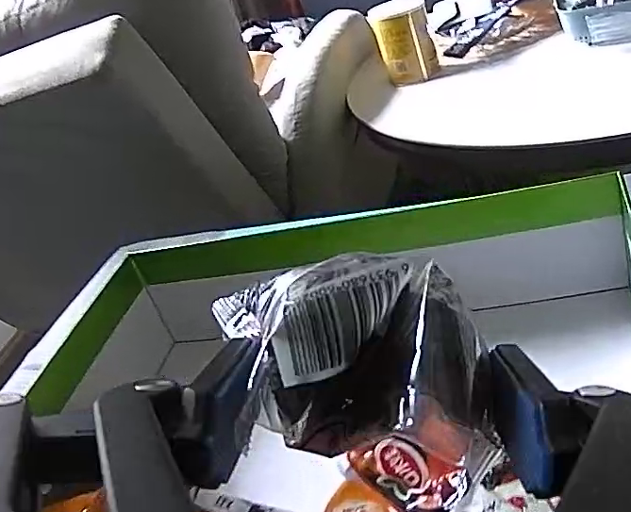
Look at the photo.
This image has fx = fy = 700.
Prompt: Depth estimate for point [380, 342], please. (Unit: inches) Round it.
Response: Around 5 inches.

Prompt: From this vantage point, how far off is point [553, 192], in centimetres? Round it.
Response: The depth is 31 centimetres.

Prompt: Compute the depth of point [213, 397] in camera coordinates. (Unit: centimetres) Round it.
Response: 11 centimetres, roughly.

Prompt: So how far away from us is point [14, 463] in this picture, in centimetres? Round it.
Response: Maybe 8 centimetres.

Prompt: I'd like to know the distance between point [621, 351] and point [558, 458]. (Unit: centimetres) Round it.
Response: It comes to 23 centimetres.

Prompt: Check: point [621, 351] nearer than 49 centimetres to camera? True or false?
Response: true

